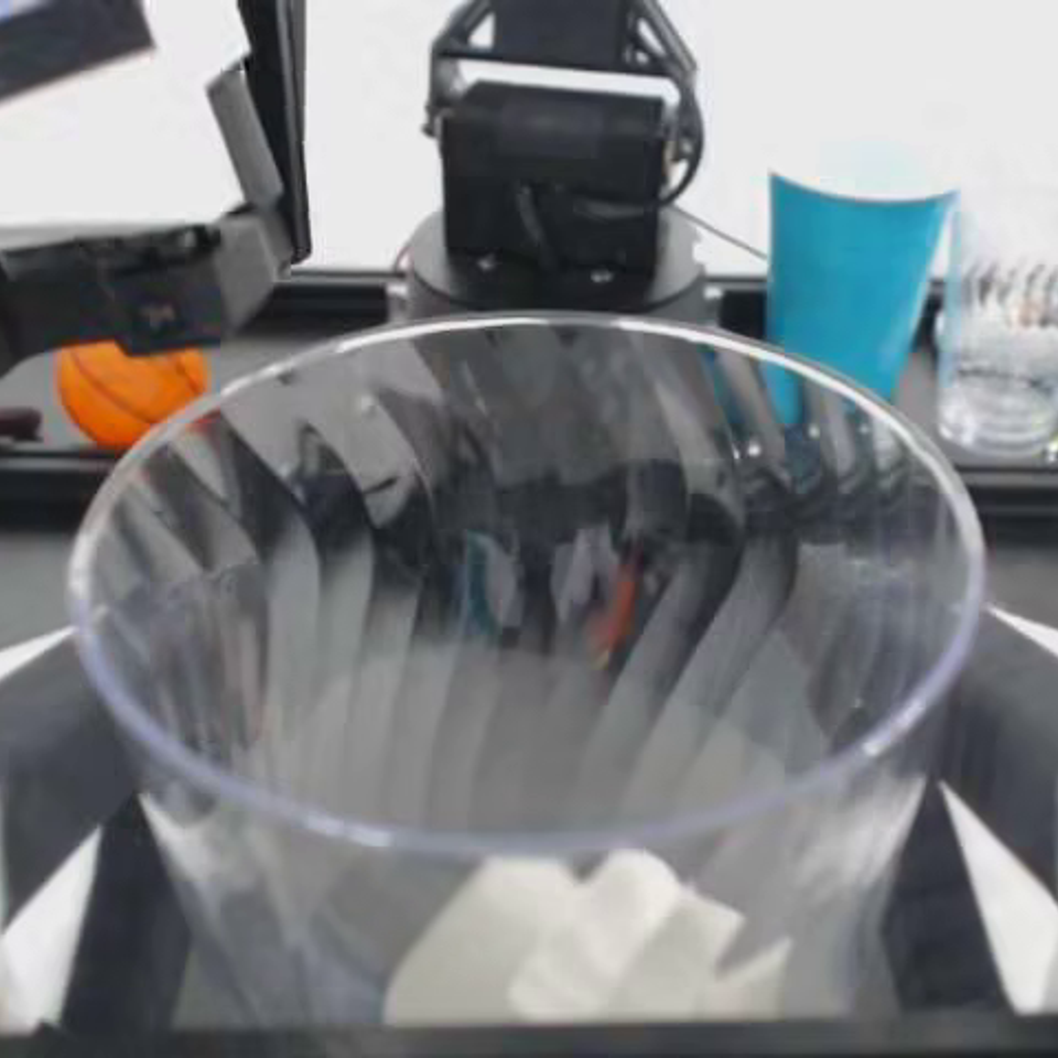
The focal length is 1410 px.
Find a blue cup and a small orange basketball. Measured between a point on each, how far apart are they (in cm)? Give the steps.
Blue cup: pixel (851, 254), depth ≈ 59.9 cm
Small orange basketball: pixel (117, 395), depth ≈ 58.8 cm
Gap across the image ≈ 31.5 cm
Depth gap = 59.9 - 58.8 = 1.1 cm
Distance = √(gap across the image² + depth gap²) = √(31.5² + 1.1²) = 31.5 cm
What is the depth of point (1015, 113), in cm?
75.0
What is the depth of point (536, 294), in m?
0.544
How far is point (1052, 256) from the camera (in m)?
0.590
